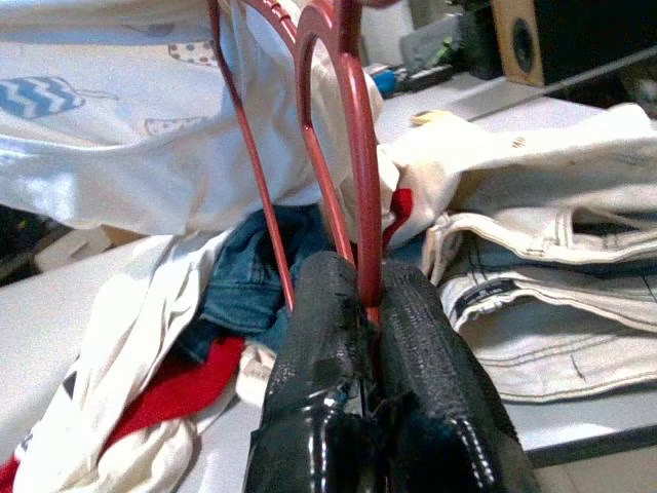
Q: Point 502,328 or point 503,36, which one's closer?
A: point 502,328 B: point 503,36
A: A
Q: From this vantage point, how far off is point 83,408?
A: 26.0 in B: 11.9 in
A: B
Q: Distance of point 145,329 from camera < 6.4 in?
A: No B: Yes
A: A
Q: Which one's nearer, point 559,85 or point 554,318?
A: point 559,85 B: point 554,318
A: B
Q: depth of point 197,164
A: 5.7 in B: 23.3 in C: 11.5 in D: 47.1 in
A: C
